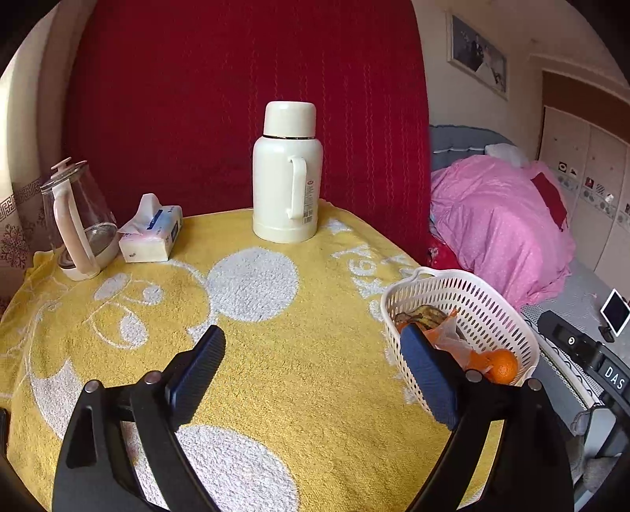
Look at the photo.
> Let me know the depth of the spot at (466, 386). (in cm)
around 6 centimeters
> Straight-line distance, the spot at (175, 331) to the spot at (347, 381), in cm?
around 20 centimeters
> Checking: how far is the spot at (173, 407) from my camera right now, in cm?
around 6 centimeters
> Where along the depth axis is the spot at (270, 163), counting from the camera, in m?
around 0.36 meters
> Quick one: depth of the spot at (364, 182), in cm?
around 101 centimeters
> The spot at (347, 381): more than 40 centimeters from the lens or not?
no
